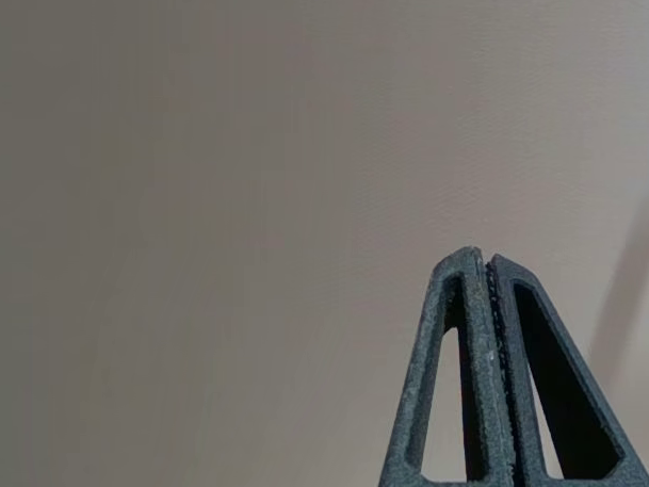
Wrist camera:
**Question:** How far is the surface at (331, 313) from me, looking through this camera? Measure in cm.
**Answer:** 52.1 cm

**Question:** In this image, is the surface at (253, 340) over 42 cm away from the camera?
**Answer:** yes

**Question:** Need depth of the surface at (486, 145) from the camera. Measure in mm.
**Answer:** 441 mm

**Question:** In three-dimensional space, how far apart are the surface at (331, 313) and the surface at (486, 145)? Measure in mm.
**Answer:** 172 mm

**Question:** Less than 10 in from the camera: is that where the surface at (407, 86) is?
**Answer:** no

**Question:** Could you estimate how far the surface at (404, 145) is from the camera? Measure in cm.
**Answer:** 44.1 cm

